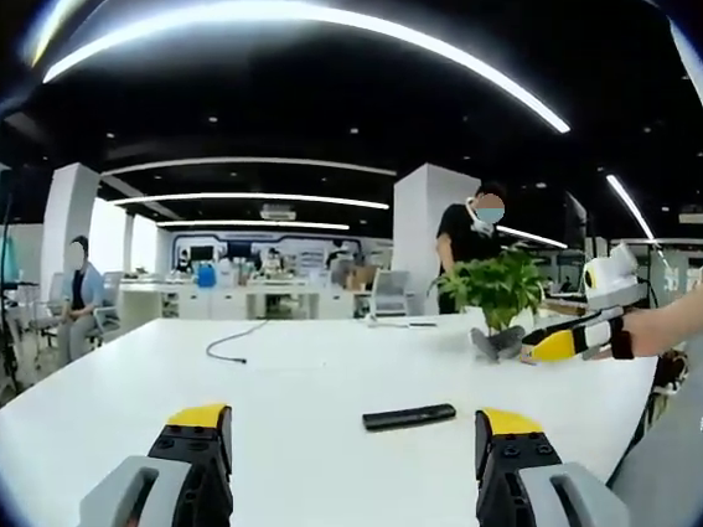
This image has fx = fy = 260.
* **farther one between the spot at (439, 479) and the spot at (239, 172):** The spot at (239, 172)
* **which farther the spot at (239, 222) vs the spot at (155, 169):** The spot at (239, 222)
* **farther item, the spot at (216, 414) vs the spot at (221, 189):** The spot at (221, 189)
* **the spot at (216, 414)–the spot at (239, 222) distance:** 5.71 meters
